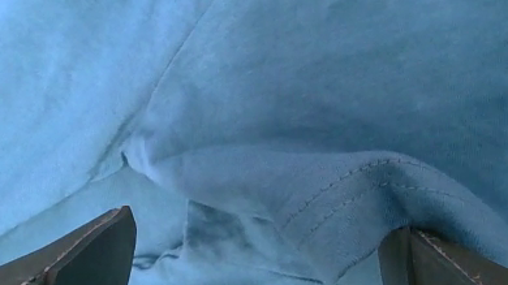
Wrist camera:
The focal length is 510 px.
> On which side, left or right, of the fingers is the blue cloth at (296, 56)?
Right, as far as I can tell.
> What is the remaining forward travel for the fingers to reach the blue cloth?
Estimated 58 millimetres.
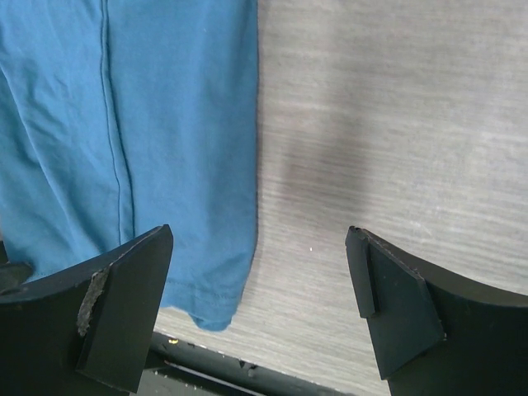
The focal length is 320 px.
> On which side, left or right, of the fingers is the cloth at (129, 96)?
Left, as far as I can tell.
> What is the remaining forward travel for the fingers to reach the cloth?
Estimated 107 millimetres.
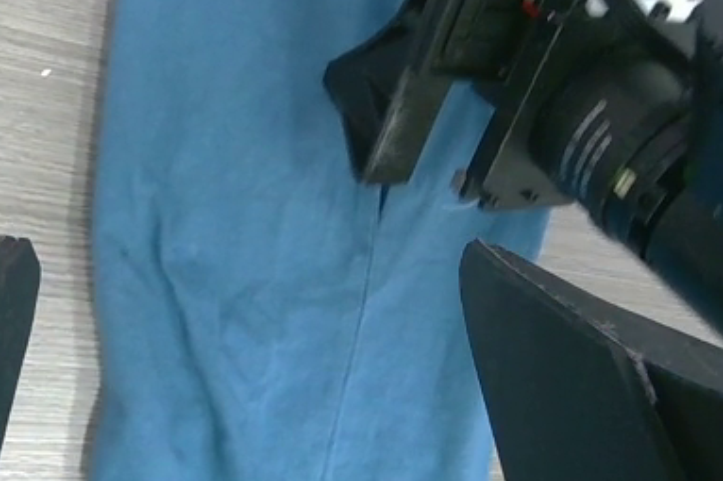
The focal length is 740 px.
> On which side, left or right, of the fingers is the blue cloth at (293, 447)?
Right, as far as I can tell.
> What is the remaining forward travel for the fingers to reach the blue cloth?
Estimated 28 millimetres.
